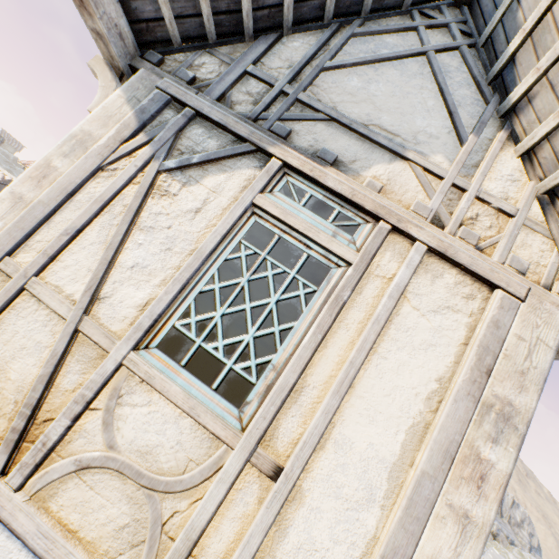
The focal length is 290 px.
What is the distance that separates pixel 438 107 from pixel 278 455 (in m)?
3.27

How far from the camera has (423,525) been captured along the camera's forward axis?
65.0 inches

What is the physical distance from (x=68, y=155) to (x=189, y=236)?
126 centimetres

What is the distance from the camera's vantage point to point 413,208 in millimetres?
2369

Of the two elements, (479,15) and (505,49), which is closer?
(505,49)

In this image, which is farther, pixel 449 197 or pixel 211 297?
pixel 449 197

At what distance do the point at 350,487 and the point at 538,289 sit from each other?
199cm

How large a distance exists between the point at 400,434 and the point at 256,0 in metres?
3.76

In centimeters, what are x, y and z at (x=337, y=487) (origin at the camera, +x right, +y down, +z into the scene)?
(35, 125, 173)

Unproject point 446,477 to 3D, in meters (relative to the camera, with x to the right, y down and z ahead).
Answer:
(1.00, 1.19, 1.72)

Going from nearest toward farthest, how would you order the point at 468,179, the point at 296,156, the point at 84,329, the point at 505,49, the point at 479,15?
the point at 84,329 < the point at 296,156 < the point at 468,179 < the point at 505,49 < the point at 479,15

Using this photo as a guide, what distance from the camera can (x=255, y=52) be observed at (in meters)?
2.86

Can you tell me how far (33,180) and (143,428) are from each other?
2.08 metres

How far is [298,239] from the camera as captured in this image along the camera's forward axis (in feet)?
7.21

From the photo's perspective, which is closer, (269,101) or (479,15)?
(269,101)

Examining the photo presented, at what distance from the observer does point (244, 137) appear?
240cm

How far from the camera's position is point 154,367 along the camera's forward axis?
1.89 metres

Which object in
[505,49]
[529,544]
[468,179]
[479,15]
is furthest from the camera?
[529,544]

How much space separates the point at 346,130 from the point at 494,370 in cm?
226

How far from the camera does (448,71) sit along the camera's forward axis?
290cm

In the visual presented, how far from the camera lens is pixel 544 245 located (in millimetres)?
2351

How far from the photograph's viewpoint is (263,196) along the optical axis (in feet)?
7.42

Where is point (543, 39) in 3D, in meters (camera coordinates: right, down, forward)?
(2.13, -1.94, 2.33)
